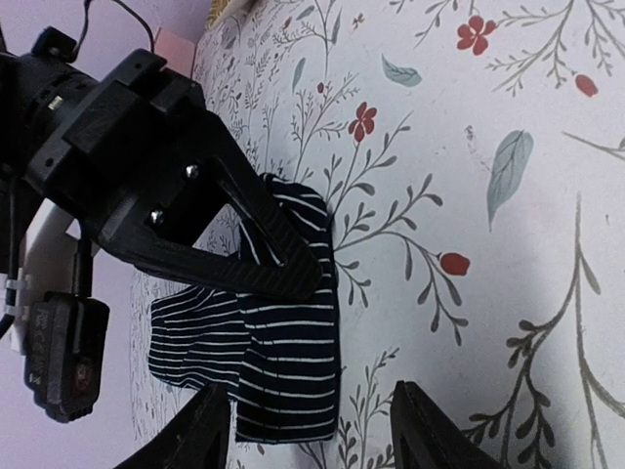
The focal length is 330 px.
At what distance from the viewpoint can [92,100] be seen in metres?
0.091

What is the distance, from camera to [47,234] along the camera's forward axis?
0.105 m

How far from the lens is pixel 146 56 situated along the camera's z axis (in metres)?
0.098

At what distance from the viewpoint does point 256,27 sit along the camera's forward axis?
0.953ft

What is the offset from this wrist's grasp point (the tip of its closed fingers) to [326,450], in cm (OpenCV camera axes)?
(0.7, 4.4, 2.9)

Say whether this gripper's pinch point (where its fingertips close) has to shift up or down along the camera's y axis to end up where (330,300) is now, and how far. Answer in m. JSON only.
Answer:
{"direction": "up", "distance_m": 0.023}

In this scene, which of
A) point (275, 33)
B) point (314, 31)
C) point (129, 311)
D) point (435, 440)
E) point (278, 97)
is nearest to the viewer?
point (435, 440)

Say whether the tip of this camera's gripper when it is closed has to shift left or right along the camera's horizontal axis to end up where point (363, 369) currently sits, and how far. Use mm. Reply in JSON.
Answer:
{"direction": "right", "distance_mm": 20}

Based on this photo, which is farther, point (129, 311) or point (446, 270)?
point (129, 311)

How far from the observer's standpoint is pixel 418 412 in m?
0.072

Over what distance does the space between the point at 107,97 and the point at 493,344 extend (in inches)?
5.67

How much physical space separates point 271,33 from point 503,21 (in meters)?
0.214

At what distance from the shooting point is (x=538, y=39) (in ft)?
0.262

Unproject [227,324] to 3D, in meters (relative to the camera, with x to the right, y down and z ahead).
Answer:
(-0.052, 0.059, 0.198)

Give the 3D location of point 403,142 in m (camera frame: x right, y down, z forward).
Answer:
(0.036, -0.034, 0.123)

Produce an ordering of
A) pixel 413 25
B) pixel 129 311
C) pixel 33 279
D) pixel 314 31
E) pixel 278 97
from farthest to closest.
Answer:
pixel 129 311
pixel 278 97
pixel 314 31
pixel 413 25
pixel 33 279

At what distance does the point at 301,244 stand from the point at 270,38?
0.210m

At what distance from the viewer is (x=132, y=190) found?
10.8 centimetres

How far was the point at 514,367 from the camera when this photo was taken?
75 mm

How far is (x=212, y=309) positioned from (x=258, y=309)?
0.104 meters

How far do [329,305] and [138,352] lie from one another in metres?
0.460

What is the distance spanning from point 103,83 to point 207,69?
0.368 meters

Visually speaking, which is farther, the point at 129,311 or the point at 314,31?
the point at 129,311

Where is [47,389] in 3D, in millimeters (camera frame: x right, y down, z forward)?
(-100, 61, 89)

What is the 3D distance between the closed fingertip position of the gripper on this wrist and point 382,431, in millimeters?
35

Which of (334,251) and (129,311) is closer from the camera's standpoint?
(334,251)

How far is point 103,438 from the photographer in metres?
0.417
